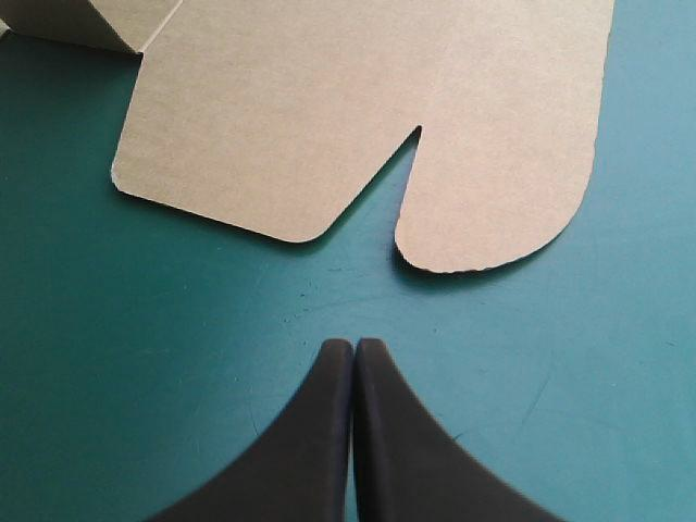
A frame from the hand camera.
closer: the spot at pixel (58, 482) or the spot at pixel (629, 275): The spot at pixel (58, 482)
the spot at pixel (431, 289) camera depth: 26.8 cm
closer: the spot at pixel (294, 138) or the spot at pixel (684, 47): The spot at pixel (294, 138)
